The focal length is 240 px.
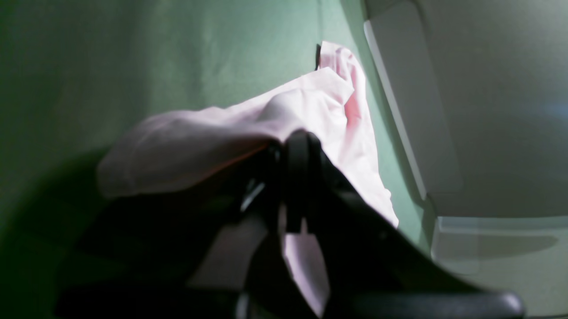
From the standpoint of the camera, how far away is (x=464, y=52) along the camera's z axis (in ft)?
1.789

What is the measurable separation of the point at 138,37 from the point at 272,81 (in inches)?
6.27

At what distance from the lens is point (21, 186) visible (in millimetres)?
143

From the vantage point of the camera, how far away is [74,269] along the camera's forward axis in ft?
0.490

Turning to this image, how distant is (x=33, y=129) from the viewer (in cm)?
15.2

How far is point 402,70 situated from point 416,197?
1.178ft

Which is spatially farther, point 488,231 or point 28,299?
point 488,231

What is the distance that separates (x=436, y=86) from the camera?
0.606 meters

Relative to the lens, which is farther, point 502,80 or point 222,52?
point 502,80

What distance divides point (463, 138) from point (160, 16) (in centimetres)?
71.4

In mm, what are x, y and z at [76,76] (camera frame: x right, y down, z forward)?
(-154, -62, 173)

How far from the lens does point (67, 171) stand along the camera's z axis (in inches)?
6.27

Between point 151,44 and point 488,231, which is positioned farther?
point 488,231

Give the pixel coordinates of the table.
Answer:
(177, 53)

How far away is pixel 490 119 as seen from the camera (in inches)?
22.94

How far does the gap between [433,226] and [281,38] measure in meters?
0.735

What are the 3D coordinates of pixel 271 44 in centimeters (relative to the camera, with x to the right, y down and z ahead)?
(-2.5, -16.5, 33.8)

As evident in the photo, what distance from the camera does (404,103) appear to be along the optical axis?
0.665 meters
